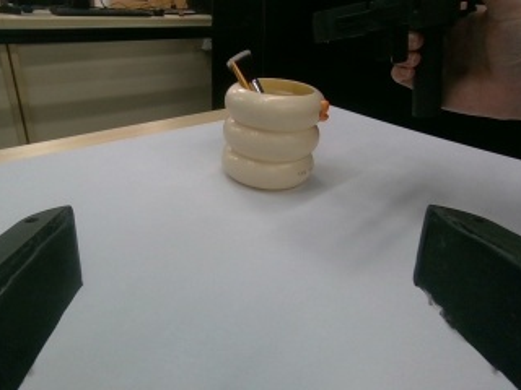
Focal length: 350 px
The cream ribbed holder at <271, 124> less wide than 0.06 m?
No.
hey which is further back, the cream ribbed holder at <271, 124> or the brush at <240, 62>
The brush.
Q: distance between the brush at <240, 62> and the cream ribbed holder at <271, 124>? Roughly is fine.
0.10 m.
